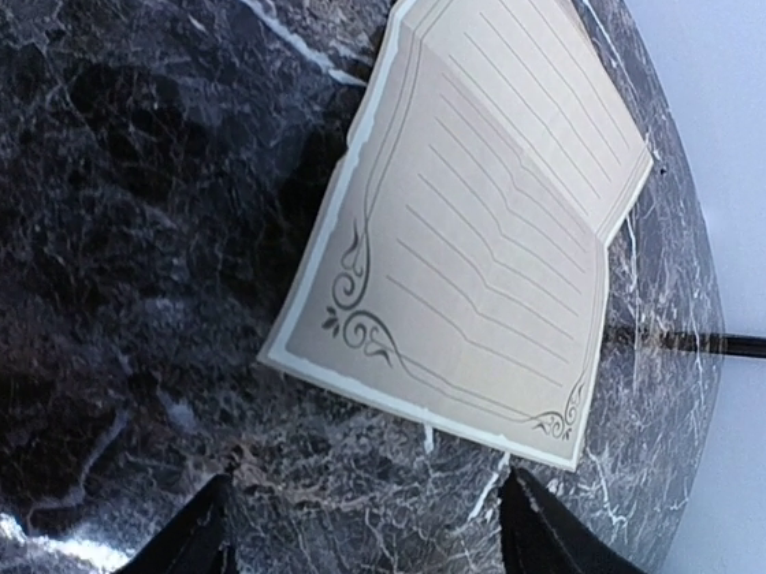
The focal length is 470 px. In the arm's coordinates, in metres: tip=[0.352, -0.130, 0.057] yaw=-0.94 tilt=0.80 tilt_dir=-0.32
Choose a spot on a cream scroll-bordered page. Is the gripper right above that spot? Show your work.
Cream scroll-bordered page: at (446, 304)
Where the gripper would land: (269, 436)
Error right in the picture: about 0.063 m
Error up in the picture: about 0.036 m
Picture right, in the arm's axes = (cos(yaw), sin(yaw)) = (cos(-0.94), sin(-0.94)) = (0.590, -0.808)
Picture up, in the arm's axes = (-sin(yaw), cos(yaw)) = (0.808, 0.590)
Move = error right * picture right + error up * picture up = 0.063 * (0.590, -0.808) + 0.036 * (0.808, 0.590) = (0.066, -0.030) m
Goal = tip + move = (0.352, -0.130) + (0.066, -0.030) = (0.418, -0.160) m
Length of the move = sqrt(0.066^2 + (-0.030)^2) = 0.072 m
Lined up (within 0.02 m)? 0.072 >= 0.02, so no
